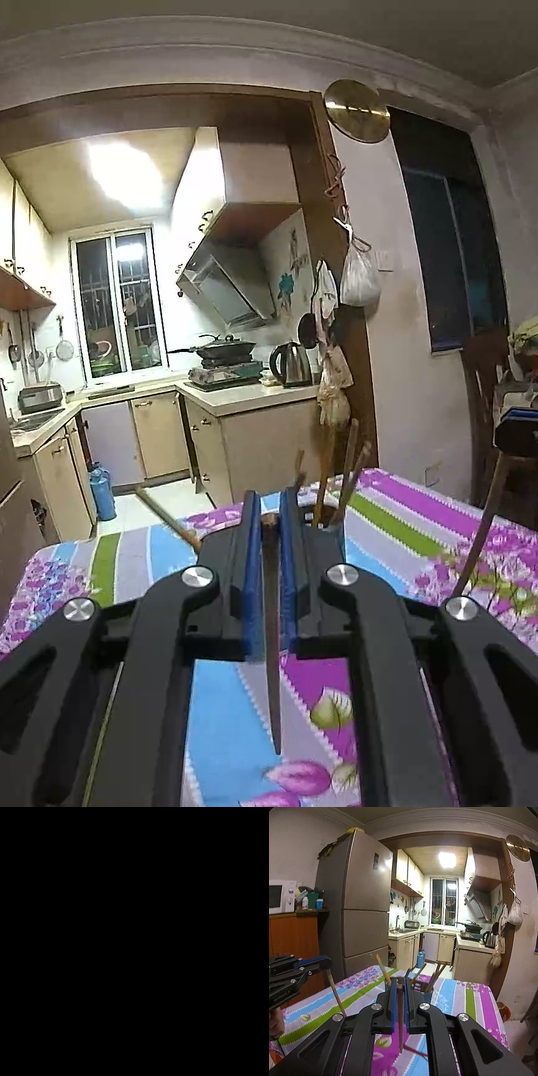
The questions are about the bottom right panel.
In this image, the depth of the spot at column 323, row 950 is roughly 994 mm.
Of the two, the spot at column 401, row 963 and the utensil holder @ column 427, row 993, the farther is the spot at column 401, row 963.
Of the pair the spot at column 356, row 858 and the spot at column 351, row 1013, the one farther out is the spot at column 356, row 858.
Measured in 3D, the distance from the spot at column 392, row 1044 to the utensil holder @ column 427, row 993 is 178 mm.
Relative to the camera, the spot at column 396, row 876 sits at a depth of 1782 mm.
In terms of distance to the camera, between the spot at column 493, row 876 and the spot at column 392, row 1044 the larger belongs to the spot at column 493, row 876.
